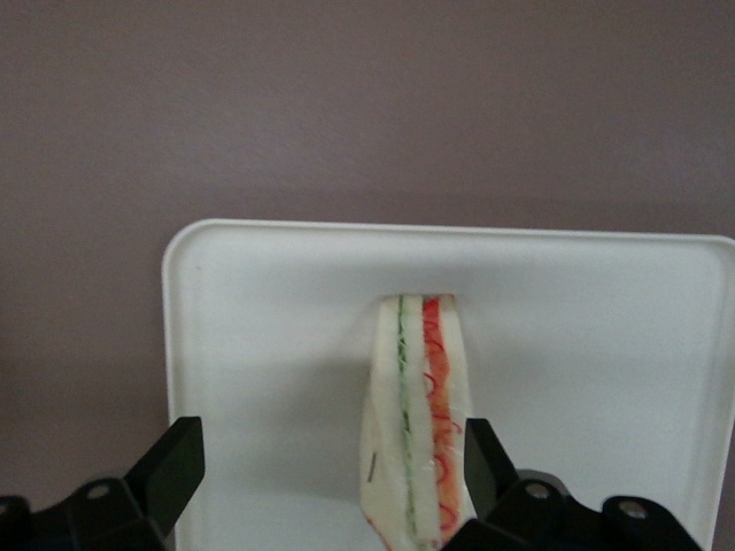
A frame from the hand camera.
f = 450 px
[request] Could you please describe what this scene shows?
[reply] A wedge-shaped sandwich with white, green and red layers rests on a white rectangular tray with rounded corners. The tray is on a plain brownish-grey surface, and two black gripper fingers reach in from the bottom of the view.
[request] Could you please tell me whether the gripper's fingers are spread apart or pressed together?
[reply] Spread apart
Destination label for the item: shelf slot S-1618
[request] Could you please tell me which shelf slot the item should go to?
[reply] S-1618
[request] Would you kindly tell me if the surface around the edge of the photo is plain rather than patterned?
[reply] Yes, it is plain.
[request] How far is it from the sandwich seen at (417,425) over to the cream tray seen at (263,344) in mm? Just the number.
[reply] 116
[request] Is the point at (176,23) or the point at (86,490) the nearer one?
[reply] point at (86,490)
